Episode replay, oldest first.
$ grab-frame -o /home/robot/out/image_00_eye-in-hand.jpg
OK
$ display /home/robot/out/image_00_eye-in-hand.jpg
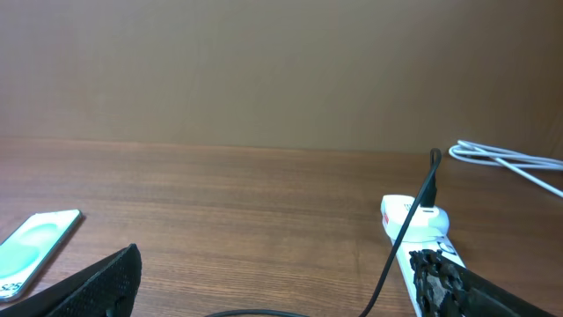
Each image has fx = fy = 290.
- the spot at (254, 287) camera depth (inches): 12
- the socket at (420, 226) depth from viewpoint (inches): 13
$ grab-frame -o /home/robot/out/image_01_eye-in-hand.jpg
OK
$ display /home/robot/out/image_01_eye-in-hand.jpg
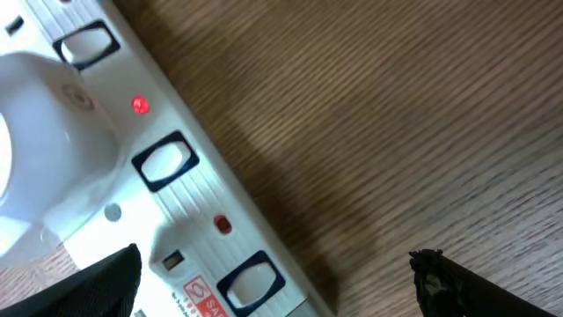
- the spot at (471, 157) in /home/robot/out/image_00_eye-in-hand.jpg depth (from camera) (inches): 23
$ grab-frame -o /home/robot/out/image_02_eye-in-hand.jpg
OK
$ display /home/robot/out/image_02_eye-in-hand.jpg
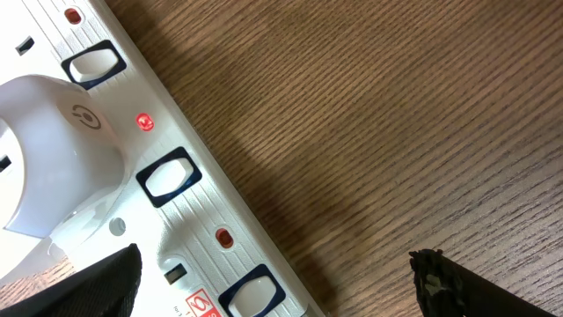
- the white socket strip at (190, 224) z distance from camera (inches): 4
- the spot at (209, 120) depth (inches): 5
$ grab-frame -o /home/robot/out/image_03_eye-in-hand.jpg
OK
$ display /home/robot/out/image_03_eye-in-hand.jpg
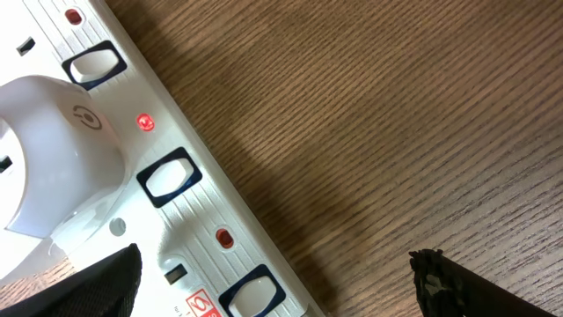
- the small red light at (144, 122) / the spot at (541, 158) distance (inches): 6
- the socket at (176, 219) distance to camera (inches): 4
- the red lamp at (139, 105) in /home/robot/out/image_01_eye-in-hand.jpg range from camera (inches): 4
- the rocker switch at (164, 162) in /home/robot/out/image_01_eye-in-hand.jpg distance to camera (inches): 4
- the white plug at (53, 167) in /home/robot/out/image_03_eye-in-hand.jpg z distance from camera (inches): 3
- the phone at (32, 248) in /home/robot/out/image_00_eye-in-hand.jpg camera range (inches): 14
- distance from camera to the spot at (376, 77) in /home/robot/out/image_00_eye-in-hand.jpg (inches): 22
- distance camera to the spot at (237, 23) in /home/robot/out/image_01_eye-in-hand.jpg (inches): 5
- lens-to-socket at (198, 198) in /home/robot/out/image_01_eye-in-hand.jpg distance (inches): 4
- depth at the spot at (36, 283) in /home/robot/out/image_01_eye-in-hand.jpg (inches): 6
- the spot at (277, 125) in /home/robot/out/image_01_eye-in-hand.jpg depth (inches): 5
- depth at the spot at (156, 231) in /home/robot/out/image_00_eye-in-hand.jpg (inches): 15
